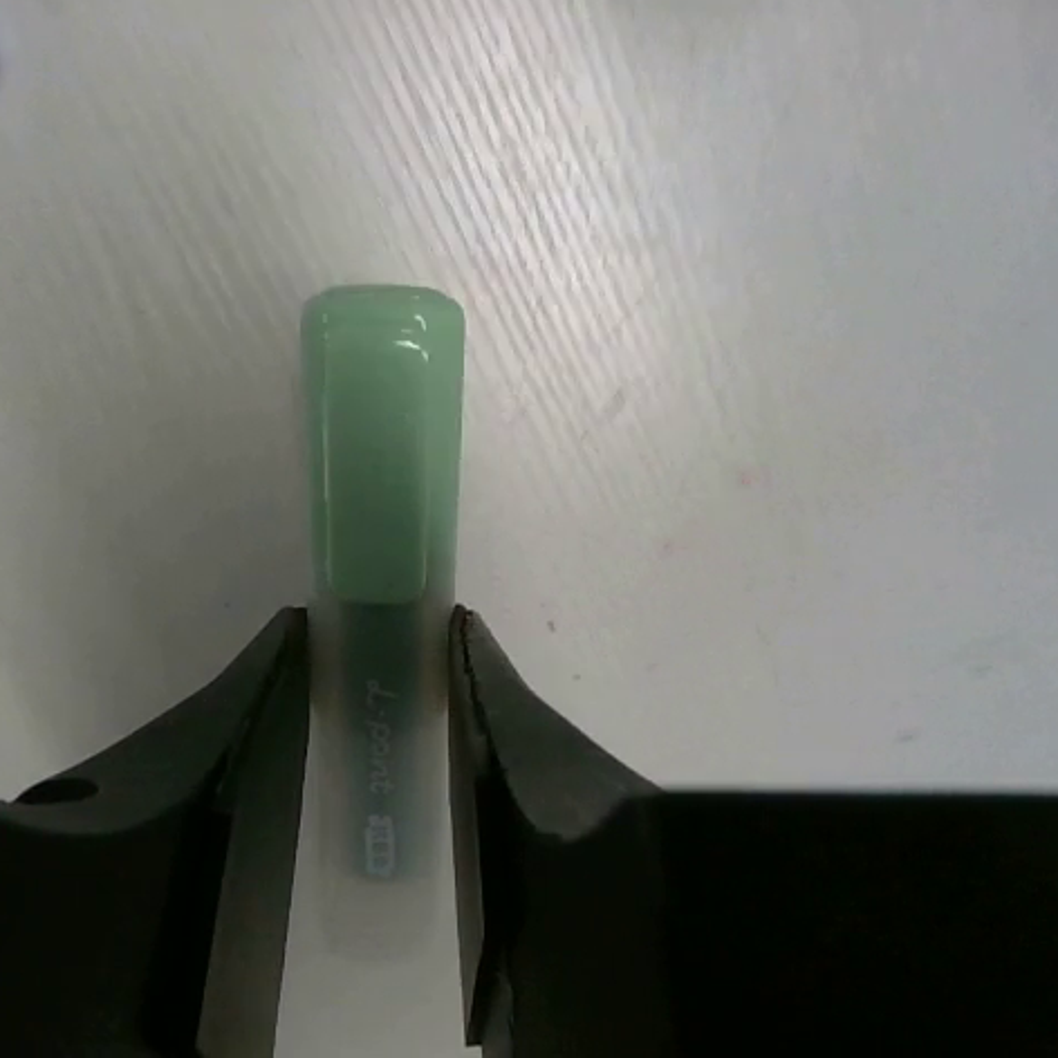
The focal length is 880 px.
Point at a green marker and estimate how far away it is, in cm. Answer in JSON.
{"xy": [382, 341], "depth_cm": 13.5}
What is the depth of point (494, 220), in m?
0.174
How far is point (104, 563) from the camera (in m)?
0.190
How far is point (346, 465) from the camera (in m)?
0.142
